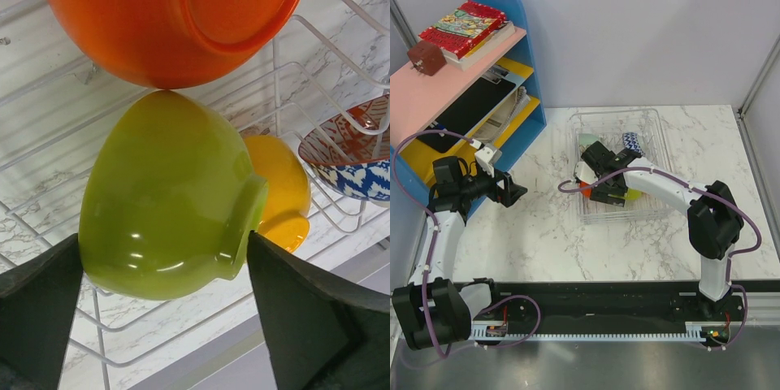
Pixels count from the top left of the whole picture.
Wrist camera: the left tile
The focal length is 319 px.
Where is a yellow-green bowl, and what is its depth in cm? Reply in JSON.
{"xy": [162, 195], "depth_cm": 11.6}
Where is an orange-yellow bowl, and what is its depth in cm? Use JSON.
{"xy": [280, 191], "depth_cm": 21.3}
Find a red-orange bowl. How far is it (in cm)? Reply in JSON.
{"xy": [162, 32], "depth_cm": 10.4}
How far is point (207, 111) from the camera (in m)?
0.141
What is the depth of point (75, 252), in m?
0.132
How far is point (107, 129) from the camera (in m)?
0.205
